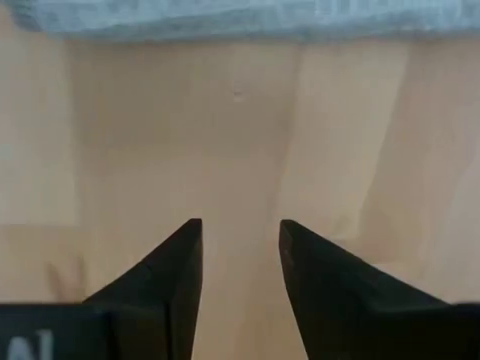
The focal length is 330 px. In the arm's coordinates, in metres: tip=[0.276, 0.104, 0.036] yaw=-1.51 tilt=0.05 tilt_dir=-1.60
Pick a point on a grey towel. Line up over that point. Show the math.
Grey towel: at (119, 20)
Where the gripper would land: (236, 182)
Offset right in the image ≈ -0.046 m
Offset up in the image ≈ 0.069 m
Image right, in the arm's axes = (cos(yaw), sin(yaw)) = (cos(-1.51), sin(-1.51)) = (0.061, -0.998)
Image up, in the arm's axes = (-sin(yaw), cos(yaw)) = (0.998, 0.061)
Move = offset right · image right + offset up · image up = -0.046 · (0.061, -0.998) + 0.069 · (0.998, 0.061) = (0.066, 0.050) m
Target = tip + move = (0.276, 0.104) + (0.066, 0.050) = (0.342, 0.154) m
Length of the move = √(0.066² + 0.050²) = 0.083 m
Already lined up (within 0.02 m)? 0.083 ≥ 0.02, so no
